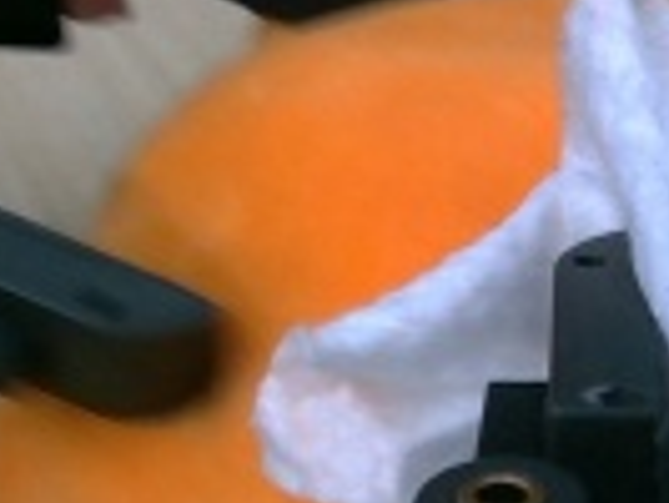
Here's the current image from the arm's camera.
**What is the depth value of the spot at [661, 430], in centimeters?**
7.2 cm

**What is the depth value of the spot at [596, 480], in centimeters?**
7.2 cm

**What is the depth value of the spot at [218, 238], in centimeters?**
13.7 cm

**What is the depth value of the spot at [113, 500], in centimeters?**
12.9 cm

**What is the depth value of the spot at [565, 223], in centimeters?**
10.1 cm

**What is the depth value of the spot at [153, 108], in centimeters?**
31.7 cm

